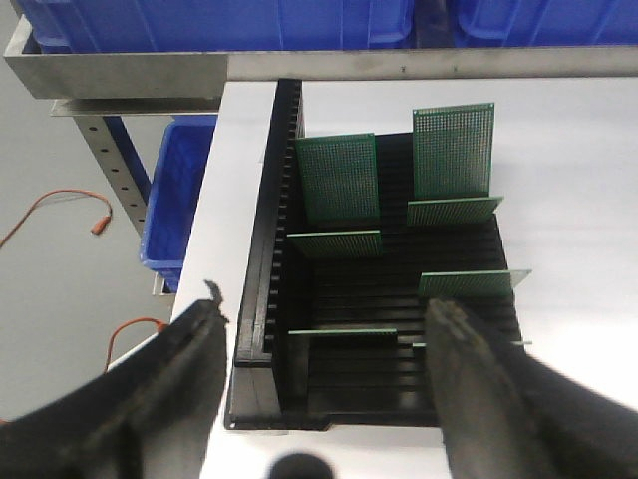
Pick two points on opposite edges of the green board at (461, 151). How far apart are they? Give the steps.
Physical size ≈ 6.0 cm
Endpoints: (413, 151), (490, 151)
Size in the image = 490 − 413 = 77 px
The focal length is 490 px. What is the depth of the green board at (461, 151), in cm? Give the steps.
Distance from the camera = focal length × physical size / size in the image = 490 × 6.0 / 77 = 38.2 cm
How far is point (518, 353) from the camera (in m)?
0.087
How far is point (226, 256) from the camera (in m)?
0.410
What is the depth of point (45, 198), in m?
1.442
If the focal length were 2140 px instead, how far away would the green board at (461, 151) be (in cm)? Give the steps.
Distance from the camera = focal length × physical size / size in the image = 2140 × 6.0 / 77 = 166.8 cm
